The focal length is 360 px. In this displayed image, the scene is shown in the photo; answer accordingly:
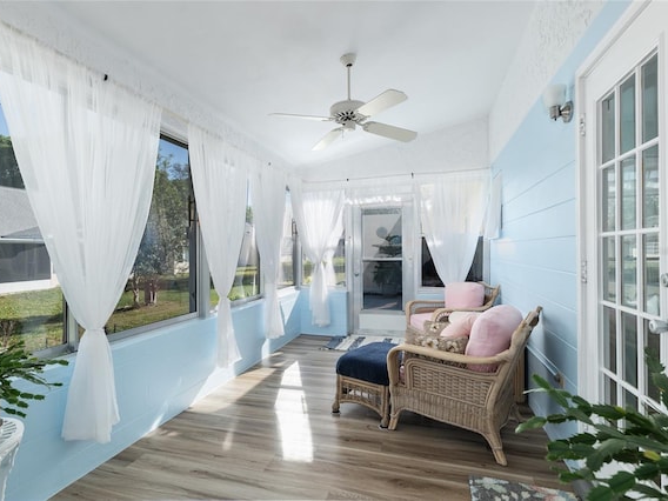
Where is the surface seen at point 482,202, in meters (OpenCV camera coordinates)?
(1.90, -0.61, 4.70)

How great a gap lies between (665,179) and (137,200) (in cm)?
261

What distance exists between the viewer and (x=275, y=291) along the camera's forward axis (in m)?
4.30

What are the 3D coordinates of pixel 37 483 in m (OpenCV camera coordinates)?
(-1.51, 1.18, 1.78)

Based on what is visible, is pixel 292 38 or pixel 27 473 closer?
pixel 27 473

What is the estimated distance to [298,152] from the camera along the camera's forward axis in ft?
15.7

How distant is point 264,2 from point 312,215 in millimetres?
3378

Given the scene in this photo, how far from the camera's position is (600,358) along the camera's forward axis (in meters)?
1.83

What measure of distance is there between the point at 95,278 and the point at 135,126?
1.02 metres

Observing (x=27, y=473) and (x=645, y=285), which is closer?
(x=645, y=285)

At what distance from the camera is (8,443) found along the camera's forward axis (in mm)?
1187

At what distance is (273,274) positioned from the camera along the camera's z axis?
4296 mm

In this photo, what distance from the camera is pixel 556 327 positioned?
238cm

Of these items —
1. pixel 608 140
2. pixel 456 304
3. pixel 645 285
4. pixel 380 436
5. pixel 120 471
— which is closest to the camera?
pixel 645 285

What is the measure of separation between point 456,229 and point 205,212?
10.5 ft

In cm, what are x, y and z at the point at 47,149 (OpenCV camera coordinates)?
(-147, -52, 180)

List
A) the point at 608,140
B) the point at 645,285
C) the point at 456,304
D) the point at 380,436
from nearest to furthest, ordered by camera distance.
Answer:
the point at 645,285 → the point at 608,140 → the point at 380,436 → the point at 456,304

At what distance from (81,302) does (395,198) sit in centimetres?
406

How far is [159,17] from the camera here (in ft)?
6.62

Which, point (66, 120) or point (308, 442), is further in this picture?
point (308, 442)

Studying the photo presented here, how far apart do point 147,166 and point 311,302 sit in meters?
3.27

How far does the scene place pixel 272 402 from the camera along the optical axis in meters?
3.02

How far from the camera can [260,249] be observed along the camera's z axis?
416cm
